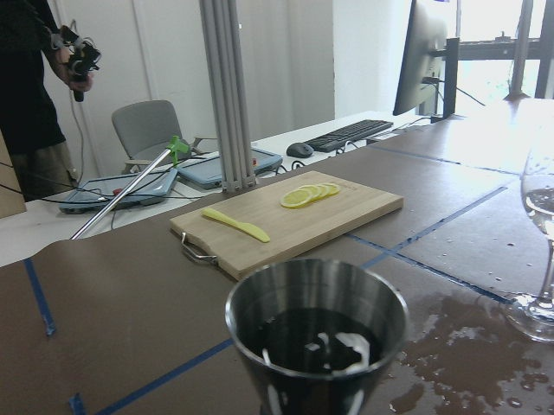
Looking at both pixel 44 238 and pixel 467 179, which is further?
pixel 44 238

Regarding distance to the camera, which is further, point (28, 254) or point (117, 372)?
point (28, 254)

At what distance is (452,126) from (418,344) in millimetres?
916

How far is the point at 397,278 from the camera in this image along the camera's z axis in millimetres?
495

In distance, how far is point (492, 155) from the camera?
0.89 meters

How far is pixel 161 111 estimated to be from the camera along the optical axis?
237.4cm

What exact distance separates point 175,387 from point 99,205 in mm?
832

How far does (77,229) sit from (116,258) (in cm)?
46.9

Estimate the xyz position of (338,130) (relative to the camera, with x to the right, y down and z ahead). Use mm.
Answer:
(248, -323, 1646)

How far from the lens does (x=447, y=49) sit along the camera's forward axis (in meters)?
1.35

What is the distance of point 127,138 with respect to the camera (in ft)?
7.19

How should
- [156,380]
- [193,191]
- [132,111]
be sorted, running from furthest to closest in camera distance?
[132,111] → [193,191] → [156,380]

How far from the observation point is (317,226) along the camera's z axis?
0.61 m

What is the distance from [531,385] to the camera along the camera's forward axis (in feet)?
1.10

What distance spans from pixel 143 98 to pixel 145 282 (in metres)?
2.25

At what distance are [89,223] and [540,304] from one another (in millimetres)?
883

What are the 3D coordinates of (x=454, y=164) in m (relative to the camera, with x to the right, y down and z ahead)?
(0.376, -0.096, 0.852)

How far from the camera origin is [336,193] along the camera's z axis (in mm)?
726

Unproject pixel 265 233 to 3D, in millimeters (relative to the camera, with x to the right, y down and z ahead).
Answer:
(-18, 36, 601)

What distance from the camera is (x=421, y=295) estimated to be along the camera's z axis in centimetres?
46.0

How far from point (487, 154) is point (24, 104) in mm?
1444

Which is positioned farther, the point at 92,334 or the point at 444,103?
the point at 444,103

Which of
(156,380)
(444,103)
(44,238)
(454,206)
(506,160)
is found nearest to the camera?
(156,380)
